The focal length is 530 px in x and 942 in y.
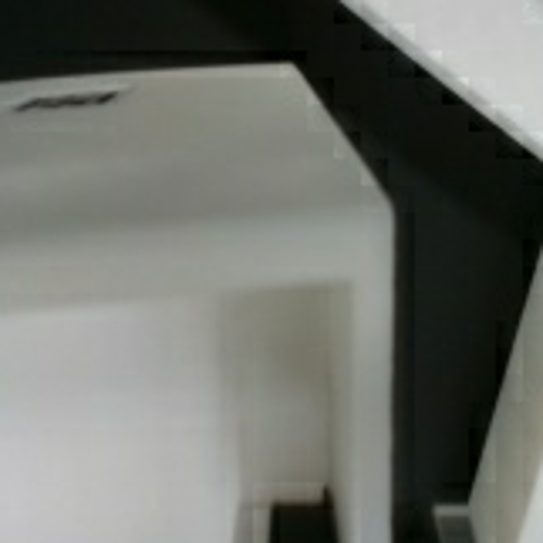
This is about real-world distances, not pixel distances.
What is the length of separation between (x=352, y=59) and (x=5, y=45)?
0.345 ft

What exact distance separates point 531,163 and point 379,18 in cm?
7.3

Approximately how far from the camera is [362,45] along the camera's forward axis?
171 millimetres

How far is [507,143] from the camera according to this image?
17.7cm

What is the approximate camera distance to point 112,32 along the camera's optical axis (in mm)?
166

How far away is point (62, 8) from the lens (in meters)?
0.164

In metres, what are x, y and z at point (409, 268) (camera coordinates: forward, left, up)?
(0.182, -0.048, 0.001)

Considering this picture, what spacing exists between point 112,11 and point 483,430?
0.151 m

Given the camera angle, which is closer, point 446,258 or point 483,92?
point 483,92

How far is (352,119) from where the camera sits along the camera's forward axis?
6.86 inches

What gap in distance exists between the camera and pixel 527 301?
0.612 feet

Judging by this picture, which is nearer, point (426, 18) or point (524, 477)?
point (426, 18)

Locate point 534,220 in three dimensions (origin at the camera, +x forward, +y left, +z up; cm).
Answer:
(18.2, -9.3, 1.0)

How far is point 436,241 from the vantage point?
18.1 cm

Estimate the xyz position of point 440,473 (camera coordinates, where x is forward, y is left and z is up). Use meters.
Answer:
(0.196, -0.063, -0.043)

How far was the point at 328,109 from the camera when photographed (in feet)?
0.570

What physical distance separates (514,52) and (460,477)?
3.69 inches

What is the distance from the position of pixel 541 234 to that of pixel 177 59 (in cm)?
12.9

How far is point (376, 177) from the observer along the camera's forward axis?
17.7 cm

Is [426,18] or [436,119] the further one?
[436,119]

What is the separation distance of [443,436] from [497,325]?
0.030 meters
